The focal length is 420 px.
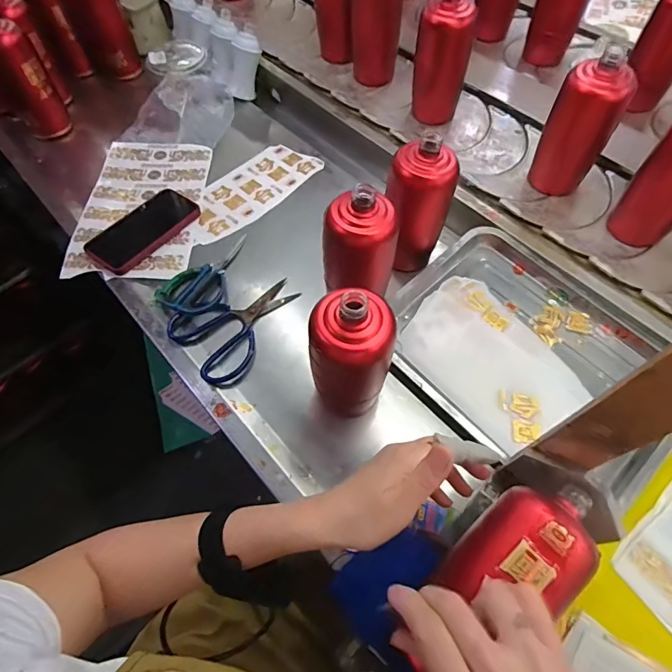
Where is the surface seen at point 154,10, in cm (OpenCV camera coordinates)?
(-38.3, -68.7, 89.1)

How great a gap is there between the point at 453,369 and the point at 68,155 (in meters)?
0.795

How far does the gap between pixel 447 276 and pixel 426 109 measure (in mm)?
341

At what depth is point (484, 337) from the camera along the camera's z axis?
0.547 metres

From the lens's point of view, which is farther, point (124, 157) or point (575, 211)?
point (124, 157)

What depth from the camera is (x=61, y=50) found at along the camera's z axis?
2.577ft

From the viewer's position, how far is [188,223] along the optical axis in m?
0.661

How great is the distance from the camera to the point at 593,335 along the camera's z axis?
0.542 meters

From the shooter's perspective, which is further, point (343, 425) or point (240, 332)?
point (240, 332)

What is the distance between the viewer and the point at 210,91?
784 millimetres

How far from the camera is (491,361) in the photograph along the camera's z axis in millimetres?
532

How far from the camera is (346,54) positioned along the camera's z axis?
83.6 centimetres

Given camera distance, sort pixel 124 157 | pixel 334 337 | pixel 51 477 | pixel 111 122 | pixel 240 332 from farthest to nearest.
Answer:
pixel 51 477 → pixel 111 122 → pixel 124 157 → pixel 240 332 → pixel 334 337

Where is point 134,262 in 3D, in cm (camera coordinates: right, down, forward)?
(-29.4, -10.8, 61.5)

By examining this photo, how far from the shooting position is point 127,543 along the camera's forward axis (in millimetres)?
353

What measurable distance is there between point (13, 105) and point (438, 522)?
0.980 m

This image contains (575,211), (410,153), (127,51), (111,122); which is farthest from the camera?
(111,122)

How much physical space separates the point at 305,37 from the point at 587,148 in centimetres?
63.2

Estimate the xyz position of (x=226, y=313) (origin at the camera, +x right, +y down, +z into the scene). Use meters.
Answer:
(-0.149, -0.031, 0.572)

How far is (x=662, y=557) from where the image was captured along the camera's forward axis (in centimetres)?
43.0

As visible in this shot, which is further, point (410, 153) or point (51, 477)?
point (51, 477)

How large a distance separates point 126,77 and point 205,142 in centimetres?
27.5

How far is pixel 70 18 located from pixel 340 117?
1.833 feet
